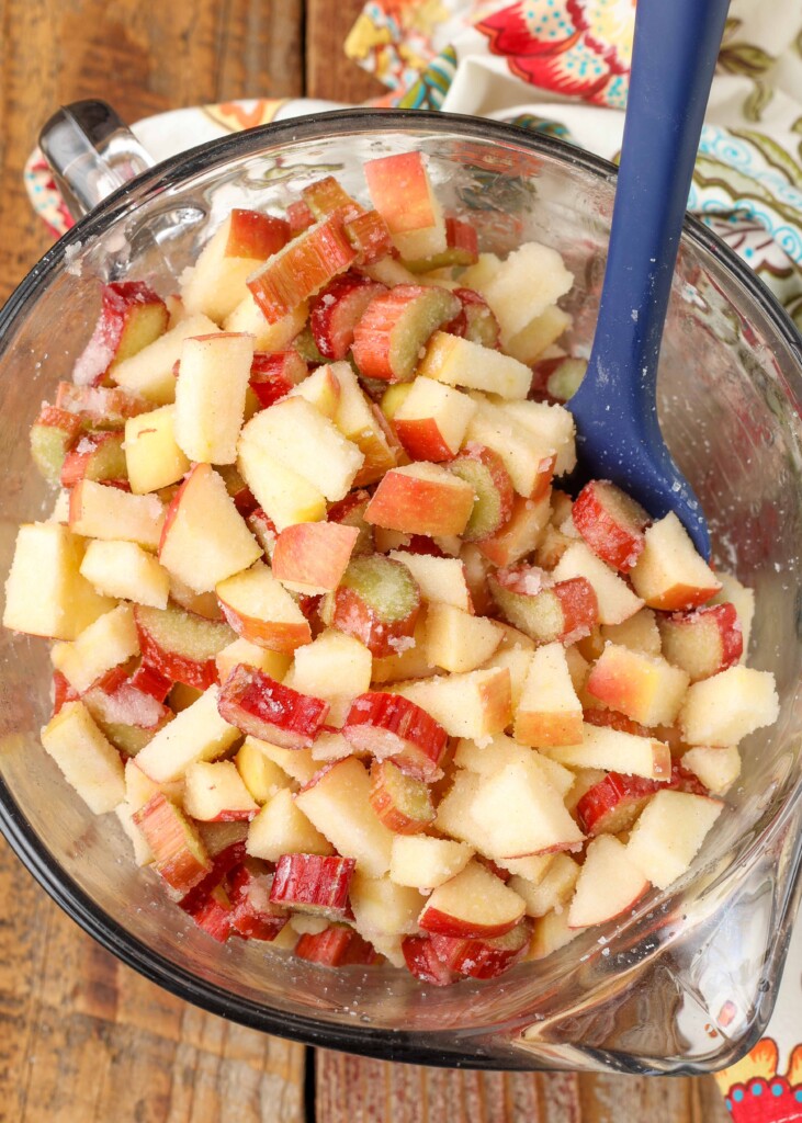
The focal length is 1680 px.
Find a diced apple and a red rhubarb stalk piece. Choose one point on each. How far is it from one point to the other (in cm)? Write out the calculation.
Diced apple: at (204, 532), depth: about 40.6 cm
Red rhubarb stalk piece: at (271, 709), depth: about 39.7 cm
Difference across the image: about 4.5 cm
Depth difference = 40.6 - 39.7 = 0.9 cm
Distance = sqrt(difference across the image^2 + depth difference^2) = sqrt(4.5^2 + 0.9^2) = 4.6 cm
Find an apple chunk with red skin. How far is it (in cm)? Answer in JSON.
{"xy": [472, 905], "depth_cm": 40.6}
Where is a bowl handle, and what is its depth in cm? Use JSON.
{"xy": [90, 152], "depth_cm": 45.0}
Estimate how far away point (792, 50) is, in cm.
49.6
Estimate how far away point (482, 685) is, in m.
0.397
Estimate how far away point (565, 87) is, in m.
0.509
